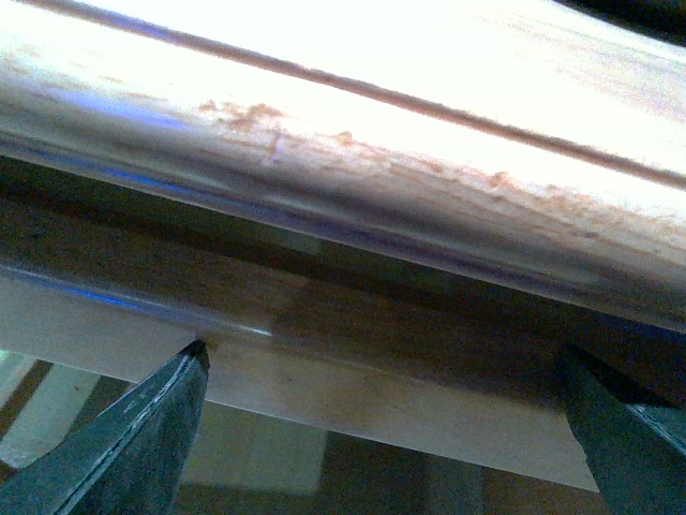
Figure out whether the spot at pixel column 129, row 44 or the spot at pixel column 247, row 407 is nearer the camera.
spot at pixel column 129, row 44

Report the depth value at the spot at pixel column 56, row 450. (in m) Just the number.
0.066

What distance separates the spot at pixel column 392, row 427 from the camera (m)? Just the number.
0.108

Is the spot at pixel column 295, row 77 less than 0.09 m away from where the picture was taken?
yes

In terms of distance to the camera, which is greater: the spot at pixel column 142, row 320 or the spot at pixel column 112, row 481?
spot at pixel column 142, row 320

